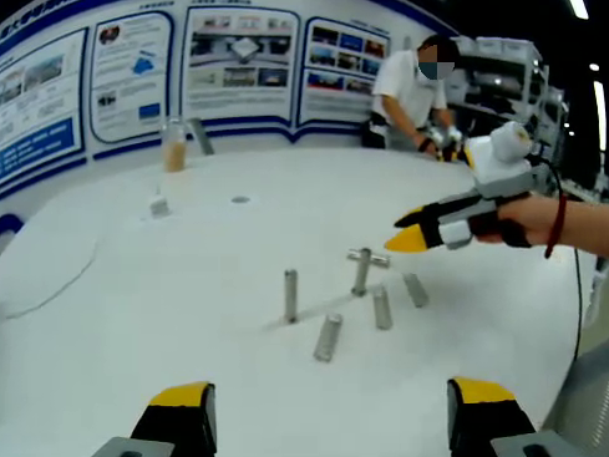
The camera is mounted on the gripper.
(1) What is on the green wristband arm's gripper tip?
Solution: The wristband is red; the tip is yellow.
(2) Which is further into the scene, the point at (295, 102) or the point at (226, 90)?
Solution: The point at (295, 102).
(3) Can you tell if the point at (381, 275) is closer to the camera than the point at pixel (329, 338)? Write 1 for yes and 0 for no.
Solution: 0
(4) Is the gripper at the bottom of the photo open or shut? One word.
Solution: Open
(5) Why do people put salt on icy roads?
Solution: Salt lowers the freezing point of water, which helps the ice melt.
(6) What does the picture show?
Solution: Several small metal cylinders stand and lie on a white table while a hand holds a yellow-tipped gripper nearby, with another person and wall posters behind.
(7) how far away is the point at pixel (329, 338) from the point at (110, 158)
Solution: 2.26 metres.
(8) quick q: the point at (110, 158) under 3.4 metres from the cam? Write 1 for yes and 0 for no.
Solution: 1
